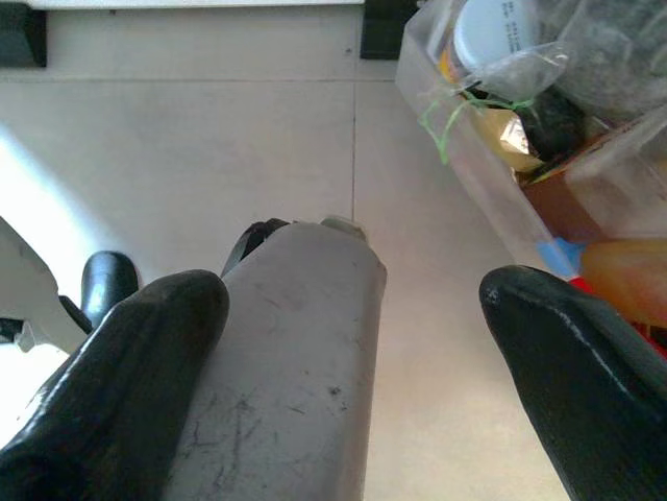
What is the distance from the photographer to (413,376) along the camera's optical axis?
52.1 cm

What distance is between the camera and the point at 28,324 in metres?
0.33

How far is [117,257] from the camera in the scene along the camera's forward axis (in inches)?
21.38

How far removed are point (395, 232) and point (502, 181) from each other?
0.710 feet

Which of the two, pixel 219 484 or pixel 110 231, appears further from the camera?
pixel 110 231

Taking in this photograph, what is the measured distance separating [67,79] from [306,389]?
65.4 centimetres

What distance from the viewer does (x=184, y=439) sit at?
7.9 centimetres

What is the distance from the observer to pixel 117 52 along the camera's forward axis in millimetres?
569

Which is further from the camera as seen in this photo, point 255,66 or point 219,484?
point 255,66

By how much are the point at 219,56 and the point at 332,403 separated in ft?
1.86

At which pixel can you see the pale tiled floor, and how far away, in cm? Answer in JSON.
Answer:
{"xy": [207, 145], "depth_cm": 55.3}

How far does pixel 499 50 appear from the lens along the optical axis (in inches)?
11.75

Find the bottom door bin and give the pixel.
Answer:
(470,157)

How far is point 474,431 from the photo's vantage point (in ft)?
1.69

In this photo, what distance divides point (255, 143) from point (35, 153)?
312 millimetres

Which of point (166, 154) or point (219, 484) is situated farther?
point (166, 154)

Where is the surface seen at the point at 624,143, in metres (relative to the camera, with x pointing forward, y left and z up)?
(0.228, -0.157, 0.056)

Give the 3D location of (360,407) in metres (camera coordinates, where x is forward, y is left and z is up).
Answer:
(0.105, -0.006, -0.040)

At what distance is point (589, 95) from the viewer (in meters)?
0.26
